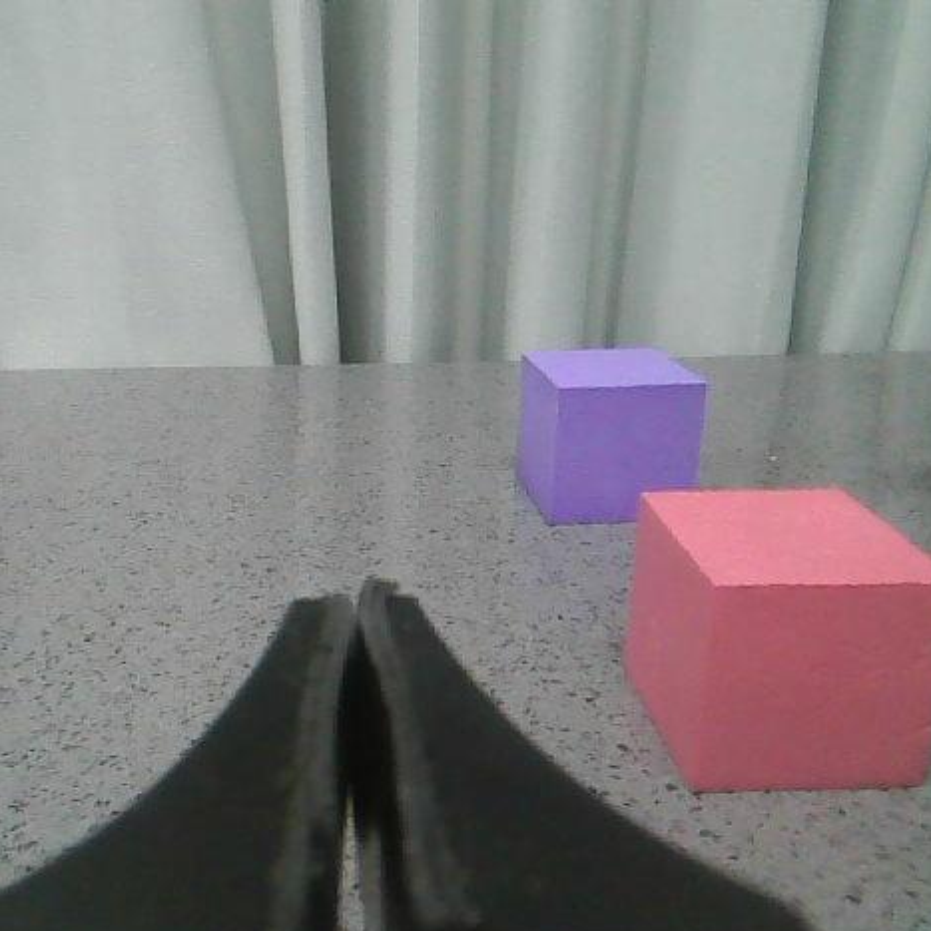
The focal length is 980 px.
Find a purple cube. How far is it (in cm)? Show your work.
Location: (613, 417)
Edge pixels: (519, 436), (700, 436)
Size in the image = 700 − 519 = 181 px
Real size ≈ 7.9 cm
Depth = focal length × real size / size in the image = 980 × 7.9 / 181 = 42.8 cm
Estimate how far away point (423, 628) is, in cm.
10.9
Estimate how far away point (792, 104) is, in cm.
61.7
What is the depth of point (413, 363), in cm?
66.7
